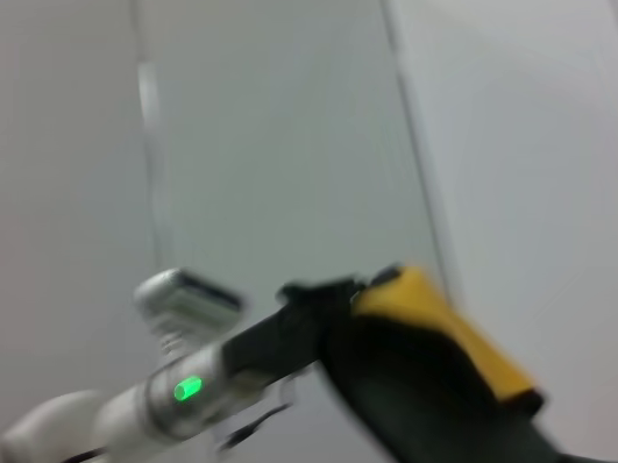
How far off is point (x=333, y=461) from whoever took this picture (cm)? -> 83.8 cm
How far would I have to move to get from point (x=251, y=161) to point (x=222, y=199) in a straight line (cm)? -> 7.1 cm
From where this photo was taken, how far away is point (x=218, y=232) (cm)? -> 90.3 cm
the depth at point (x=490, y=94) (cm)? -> 96.8 cm
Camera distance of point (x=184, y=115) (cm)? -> 94.8 cm
